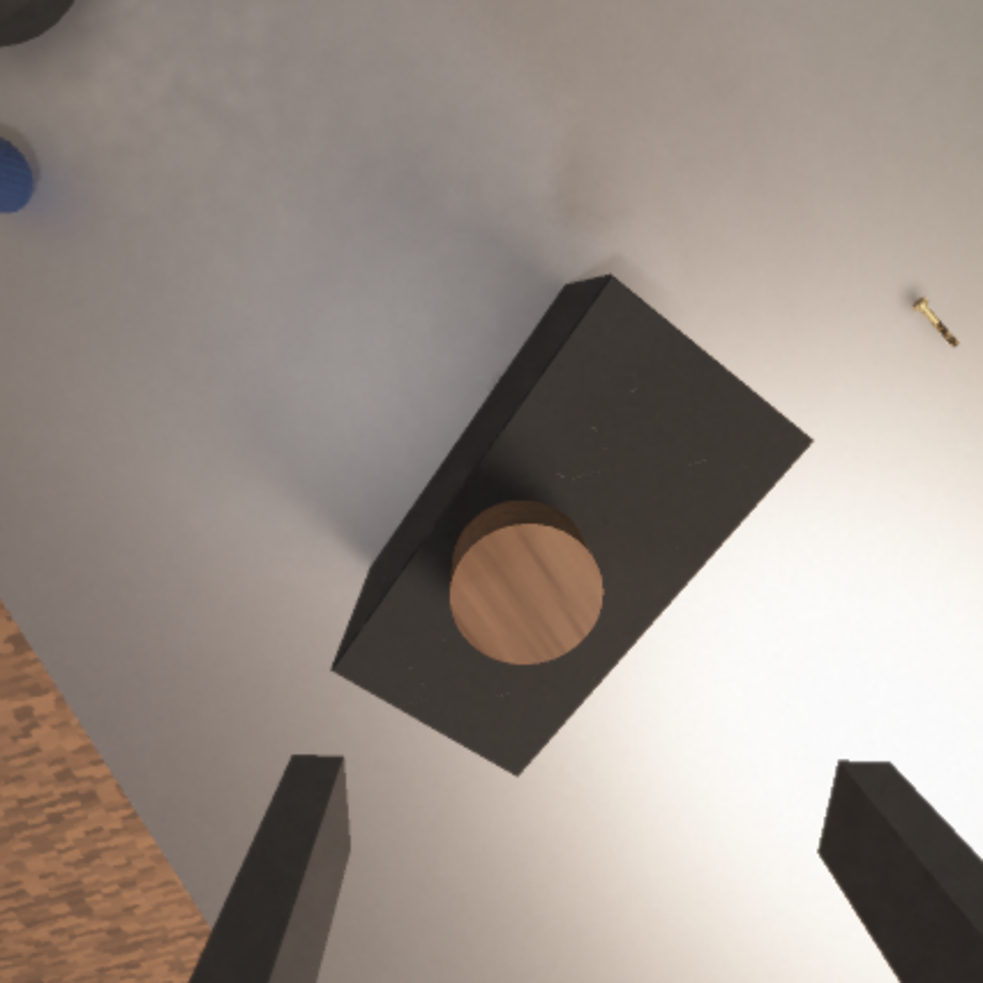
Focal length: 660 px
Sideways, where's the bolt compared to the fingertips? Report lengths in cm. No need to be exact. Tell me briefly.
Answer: 17 cm right, roughly.
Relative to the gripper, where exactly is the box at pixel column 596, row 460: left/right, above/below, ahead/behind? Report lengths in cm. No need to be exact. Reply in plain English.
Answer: 2 cm right, 3 cm up and 11 cm forward from the fingertips.
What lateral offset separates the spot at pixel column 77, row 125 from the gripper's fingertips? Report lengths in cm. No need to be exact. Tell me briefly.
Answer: For the spot at pixel column 77, row 125: 17 cm left.
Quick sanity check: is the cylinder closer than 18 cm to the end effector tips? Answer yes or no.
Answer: yes
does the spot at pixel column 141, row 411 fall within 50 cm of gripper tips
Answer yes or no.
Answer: yes
